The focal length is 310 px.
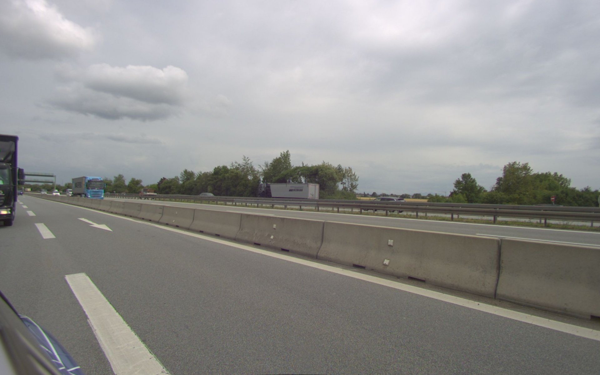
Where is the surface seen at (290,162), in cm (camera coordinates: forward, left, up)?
(7554, 127, 575)

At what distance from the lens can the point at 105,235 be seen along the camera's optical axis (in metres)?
10.7

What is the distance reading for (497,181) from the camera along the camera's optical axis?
63.9 metres

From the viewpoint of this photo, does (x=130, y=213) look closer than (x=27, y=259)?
No

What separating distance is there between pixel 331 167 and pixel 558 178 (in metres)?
57.2

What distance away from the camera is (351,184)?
7111 centimetres

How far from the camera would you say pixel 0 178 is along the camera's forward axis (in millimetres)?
13143

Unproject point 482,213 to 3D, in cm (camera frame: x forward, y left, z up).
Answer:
(1549, -930, -131)

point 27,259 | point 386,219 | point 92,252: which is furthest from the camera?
point 386,219

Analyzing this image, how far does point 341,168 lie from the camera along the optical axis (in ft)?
222

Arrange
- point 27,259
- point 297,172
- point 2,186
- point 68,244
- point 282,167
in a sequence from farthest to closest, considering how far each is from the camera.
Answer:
point 282,167
point 297,172
point 2,186
point 68,244
point 27,259

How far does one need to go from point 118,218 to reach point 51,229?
5.63 metres

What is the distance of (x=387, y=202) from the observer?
881 inches

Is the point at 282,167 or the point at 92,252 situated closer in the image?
the point at 92,252

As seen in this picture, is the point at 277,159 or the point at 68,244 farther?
the point at 277,159

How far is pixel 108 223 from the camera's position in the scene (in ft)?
48.8

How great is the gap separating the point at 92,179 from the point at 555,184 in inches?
3690

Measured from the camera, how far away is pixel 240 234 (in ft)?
31.0

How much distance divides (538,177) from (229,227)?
8318cm

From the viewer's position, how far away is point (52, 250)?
7.84 metres

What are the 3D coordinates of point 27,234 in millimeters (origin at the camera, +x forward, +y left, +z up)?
(10781, 9278, -1612)

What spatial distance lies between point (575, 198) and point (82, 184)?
7740cm

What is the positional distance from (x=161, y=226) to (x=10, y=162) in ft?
23.9
